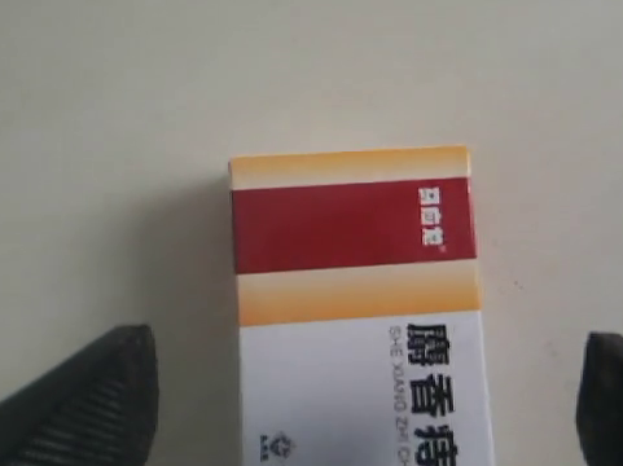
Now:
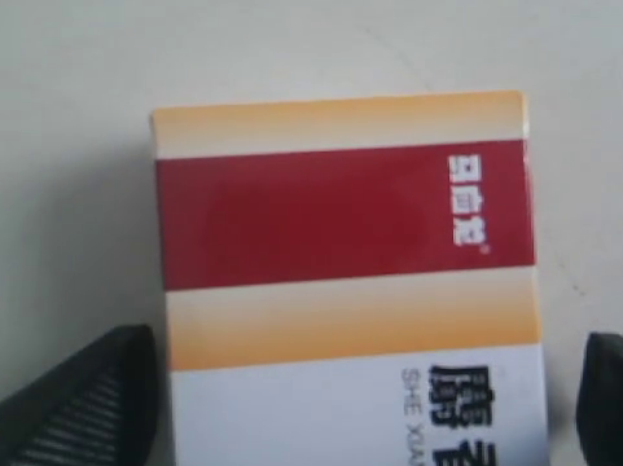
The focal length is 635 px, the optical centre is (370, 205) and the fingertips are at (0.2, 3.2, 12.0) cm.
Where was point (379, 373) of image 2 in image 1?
[374, 329]
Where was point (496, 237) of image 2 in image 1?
[450, 240]
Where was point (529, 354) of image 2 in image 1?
[472, 316]
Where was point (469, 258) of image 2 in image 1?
[432, 254]
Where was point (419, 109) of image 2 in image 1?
[399, 157]
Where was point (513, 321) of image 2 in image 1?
[461, 295]
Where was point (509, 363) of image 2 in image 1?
[459, 322]
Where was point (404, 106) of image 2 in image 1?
[389, 156]
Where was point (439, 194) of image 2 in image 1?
[413, 212]
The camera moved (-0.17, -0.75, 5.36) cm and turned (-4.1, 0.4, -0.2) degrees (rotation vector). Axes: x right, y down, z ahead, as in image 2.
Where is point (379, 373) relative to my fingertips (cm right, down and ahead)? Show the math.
Same point in image 1: (374, 329)
Lens distortion: small
With the camera's turn undone = (374, 329) rotated by (4.1, -0.4, 0.2) degrees = (369, 282)
Disparity in y = 282 - 373 = -91 px
Pixels from centre = 282 - 205 = 77 px
Depth = (focal length × move down - pixels from centre × move ahead) / disparity = (635 × (-0.75) - 77 × 5.36) / (-91) = (-476.25 - 412.72) / (-91) = -888.97 / (-91) = 9.8 cm
Right of the camera = (x - centre x) × depth / focal length = (379 - 370) × 9.8 / 635 = 0.1 cm
Down from the camera = (y - centre y) × depth / focal length = (373 - 205) × 9.8 / 635 = 2.6 cm
Offset = (right, down, depth) - fingertips = (0.1, 2.6, 9.8) - (0.2, 3.2, 12.0) = (-0.1, -0.6, -2.2) cm
Between the fingers? maybe
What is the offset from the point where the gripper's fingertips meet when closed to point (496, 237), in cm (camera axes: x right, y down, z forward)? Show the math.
Same point in image 1: (450, 240)
Lens distortion: small
With the camera's turn undone = (450, 240) rotated by (4.1, -0.4, 0.2) degrees = (445, 195)
Disparity in x = 445 - 496 = -51 px
Pixels from centre = 445 - 370 = 75 px
Depth = (focal length × move right - pixels from centre × move ahead) / disparity = (635 × (-0.17) - 75 × 5.36) / (-51) = (-107.95 - 402) / (-51) = -509.95 / (-51) = 10.0 cm
Right of the camera = (x - centre x) × depth / focal length = (496 - 370) × 10.0 / 635 = 2.0 cm
Down from the camera = (y - centre y) × depth / focal length = (237 - 205) × 10.0 / 635 = 0.5 cm
Offset = (right, down, depth) - fingertips = (2.0, 0.5, 10.0) - (0.2, 3.2, 12.0) = (1.8, -2.7, -2.0) cm
Between the fingers? no
